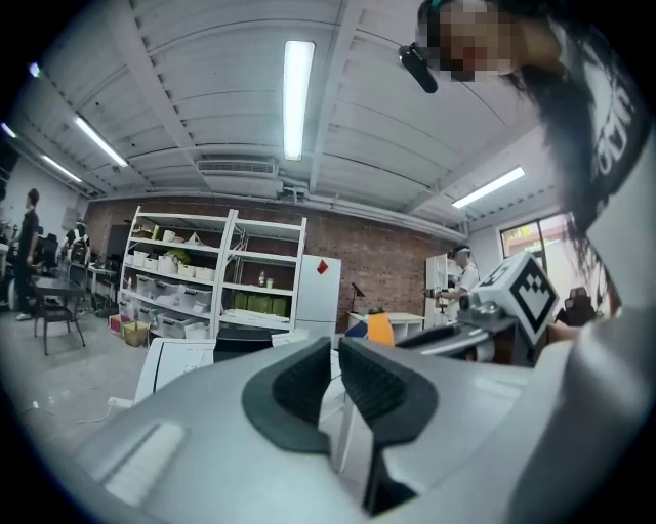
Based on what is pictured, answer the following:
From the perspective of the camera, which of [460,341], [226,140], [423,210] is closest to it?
[460,341]

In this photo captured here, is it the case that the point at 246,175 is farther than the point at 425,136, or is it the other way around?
the point at 246,175

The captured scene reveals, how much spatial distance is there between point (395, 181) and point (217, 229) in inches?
123.14

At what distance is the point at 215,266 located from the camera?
223.7cm

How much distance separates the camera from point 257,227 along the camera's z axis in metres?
2.078

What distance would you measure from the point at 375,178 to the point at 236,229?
95.09 inches

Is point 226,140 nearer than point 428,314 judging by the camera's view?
Yes

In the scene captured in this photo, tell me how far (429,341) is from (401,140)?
7.408 feet

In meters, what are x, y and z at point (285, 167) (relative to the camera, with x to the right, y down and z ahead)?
(-0.741, -1.532, 2.222)

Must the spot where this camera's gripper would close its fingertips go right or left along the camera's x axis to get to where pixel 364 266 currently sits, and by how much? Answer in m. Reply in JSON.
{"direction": "right", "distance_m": 0.616}

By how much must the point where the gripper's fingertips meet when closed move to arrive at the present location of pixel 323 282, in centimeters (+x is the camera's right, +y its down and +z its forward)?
(-11.2, 23.0, 190.8)

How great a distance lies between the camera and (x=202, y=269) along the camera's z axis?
167.6 cm

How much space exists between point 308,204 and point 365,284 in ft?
5.812

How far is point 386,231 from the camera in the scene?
3.084 meters

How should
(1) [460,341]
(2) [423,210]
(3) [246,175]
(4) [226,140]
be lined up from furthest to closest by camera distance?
(2) [423,210] > (3) [246,175] > (4) [226,140] > (1) [460,341]

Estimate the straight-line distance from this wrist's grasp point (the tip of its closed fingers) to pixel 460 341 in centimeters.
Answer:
11.3

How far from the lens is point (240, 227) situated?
2.137m

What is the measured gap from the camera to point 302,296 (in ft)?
6.349

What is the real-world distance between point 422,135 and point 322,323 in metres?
2.701

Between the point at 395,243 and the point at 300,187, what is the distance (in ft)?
7.011

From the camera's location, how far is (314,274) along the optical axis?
2006 mm

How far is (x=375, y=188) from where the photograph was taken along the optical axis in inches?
102.81

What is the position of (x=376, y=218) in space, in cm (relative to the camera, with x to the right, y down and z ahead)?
(86.8, -82.7, 283.2)

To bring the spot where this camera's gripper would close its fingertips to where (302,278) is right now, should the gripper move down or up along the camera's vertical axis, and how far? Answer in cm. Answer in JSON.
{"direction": "down", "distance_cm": 17.1}

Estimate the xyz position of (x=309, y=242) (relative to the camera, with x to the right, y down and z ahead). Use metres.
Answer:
(-0.395, -0.349, 2.710)

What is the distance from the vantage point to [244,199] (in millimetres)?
2494
